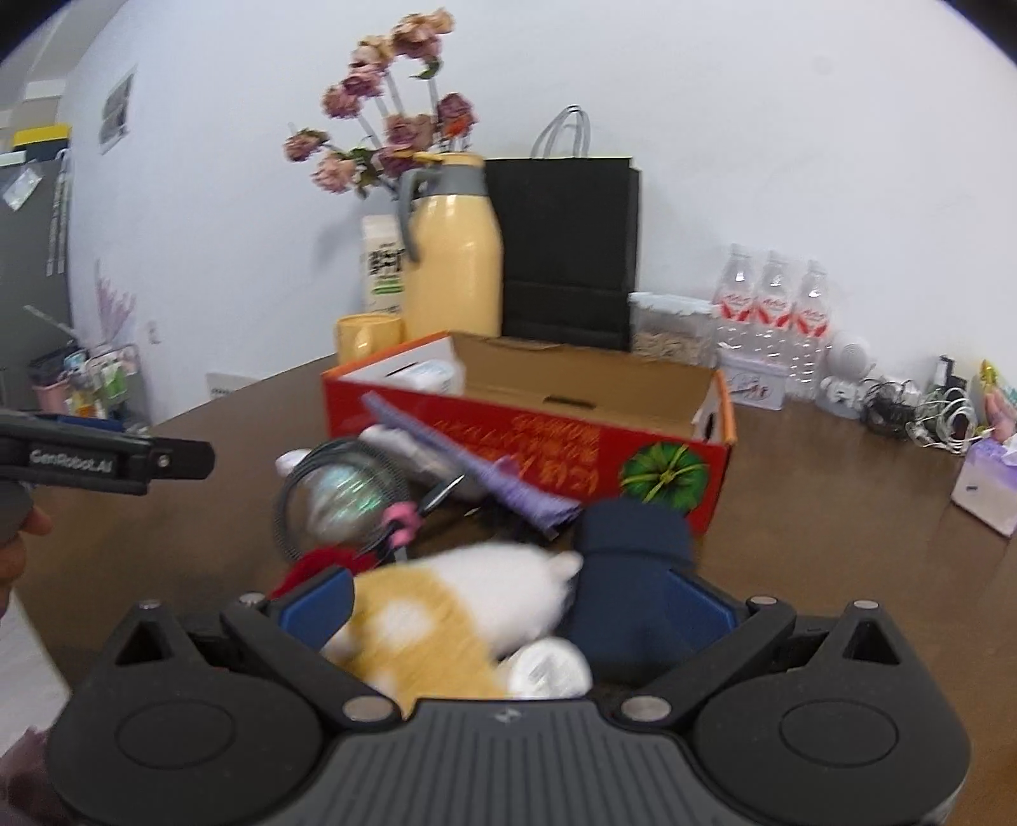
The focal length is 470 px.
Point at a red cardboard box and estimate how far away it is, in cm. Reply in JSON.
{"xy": [591, 426], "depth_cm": 30.6}
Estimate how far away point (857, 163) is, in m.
0.488
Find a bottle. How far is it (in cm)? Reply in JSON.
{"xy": [732, 299], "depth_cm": 63.3}
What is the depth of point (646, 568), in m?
0.231
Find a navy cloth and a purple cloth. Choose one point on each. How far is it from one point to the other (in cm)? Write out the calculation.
Navy cloth: at (630, 543), depth ≈ 25.0 cm
Purple cloth: at (545, 511), depth ≈ 25.4 cm
Difference in the image plane ≈ 5.0 cm
Depth difference = 25.4 − 25.0 = 0.4 cm
Distance = √(difference in the image plane² + depth difference²) = √(5.0² + 0.4²) = 5.0 cm
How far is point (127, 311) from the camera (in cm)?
136.1
